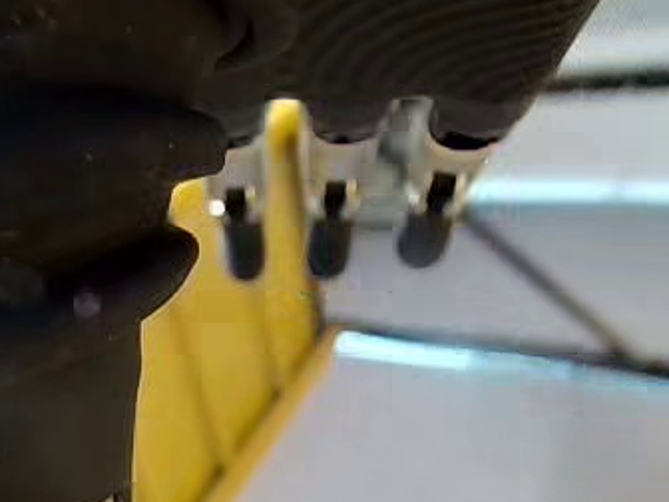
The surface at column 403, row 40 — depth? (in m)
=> 0.089
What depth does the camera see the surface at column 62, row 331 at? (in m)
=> 0.057
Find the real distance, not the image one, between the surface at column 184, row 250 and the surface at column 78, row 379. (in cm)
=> 2.1
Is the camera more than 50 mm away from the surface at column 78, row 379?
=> yes
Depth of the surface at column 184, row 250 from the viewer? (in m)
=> 0.074
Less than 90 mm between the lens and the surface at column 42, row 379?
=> yes
